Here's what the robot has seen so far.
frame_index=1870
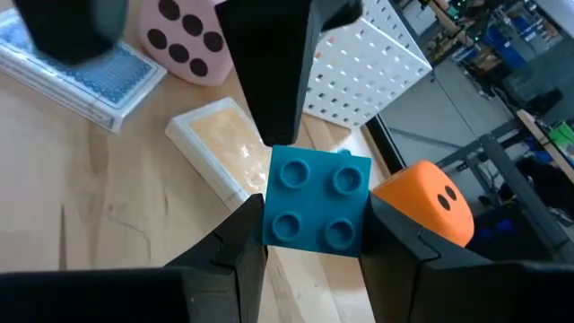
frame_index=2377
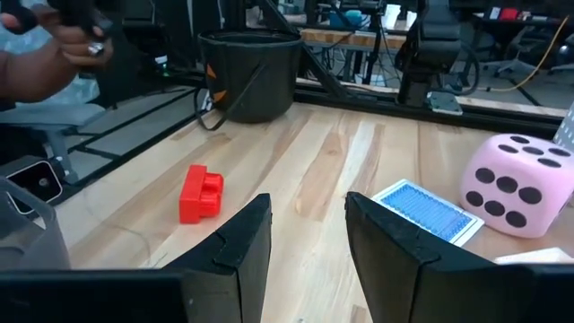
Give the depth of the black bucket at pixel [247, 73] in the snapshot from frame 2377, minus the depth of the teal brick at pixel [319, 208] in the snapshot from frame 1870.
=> 34.5 cm
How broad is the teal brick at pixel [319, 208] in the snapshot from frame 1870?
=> 3.1 cm
